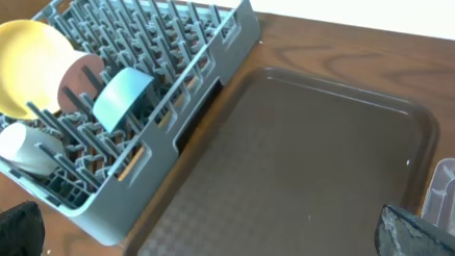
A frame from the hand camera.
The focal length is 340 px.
Query: Where is the brown tray at (316, 153) left-right relative to the gripper fingers, and how far? Use a full sentence.
Result: With respect to the gripper tips, the lateral displacement of the brown tray at (316, 153) is 15.7 centimeters right.
Query: Ignoring left-right and up-down, how far ahead of the fingers along the gripper's axis is the brown tray at (316, 153)? Use a full sentence.
Result: The remaining forward travel before the fingers are even with the brown tray at (316, 153) is 34.5 centimeters.
